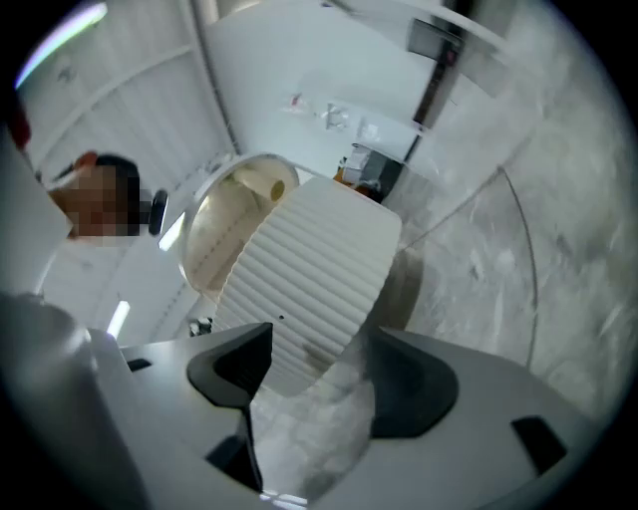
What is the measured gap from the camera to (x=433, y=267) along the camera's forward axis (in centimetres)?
17.7

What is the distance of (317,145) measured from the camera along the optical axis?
4.858 ft

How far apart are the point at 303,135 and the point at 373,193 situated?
1.04 m

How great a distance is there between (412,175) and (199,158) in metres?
2.70

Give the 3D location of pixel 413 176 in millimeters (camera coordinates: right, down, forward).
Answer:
(386, -323, 529)

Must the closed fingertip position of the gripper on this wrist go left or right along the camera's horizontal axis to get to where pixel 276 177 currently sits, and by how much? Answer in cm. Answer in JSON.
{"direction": "left", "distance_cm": 15.5}

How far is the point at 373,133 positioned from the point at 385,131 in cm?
9.3

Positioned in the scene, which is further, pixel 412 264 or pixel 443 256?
pixel 412 264

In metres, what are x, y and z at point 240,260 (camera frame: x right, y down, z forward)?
(-0.078, 0.006, 0.138)

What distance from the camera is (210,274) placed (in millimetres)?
439

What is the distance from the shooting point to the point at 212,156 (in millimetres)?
1839

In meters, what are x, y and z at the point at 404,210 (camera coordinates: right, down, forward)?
(0.279, -0.145, 0.454)

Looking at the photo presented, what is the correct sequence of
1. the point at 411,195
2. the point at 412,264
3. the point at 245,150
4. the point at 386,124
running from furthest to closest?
the point at 245,150, the point at 386,124, the point at 411,195, the point at 412,264

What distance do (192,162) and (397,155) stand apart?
8.590ft

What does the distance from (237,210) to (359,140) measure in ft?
3.71

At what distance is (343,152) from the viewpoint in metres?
1.42

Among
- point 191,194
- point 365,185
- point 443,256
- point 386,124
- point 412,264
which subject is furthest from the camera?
point 191,194

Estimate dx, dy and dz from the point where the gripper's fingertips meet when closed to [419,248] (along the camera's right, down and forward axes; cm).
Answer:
(18.4, -6.3, 13.6)

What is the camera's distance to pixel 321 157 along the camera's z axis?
1.60 metres

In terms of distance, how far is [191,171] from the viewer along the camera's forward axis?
168.4 centimetres

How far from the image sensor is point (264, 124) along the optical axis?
1479 millimetres

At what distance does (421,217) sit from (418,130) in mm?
1001

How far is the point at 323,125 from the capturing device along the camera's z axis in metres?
1.04

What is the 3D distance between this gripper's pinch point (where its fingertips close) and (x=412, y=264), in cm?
21.8

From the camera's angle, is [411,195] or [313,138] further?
[313,138]

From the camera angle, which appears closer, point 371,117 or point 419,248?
point 419,248
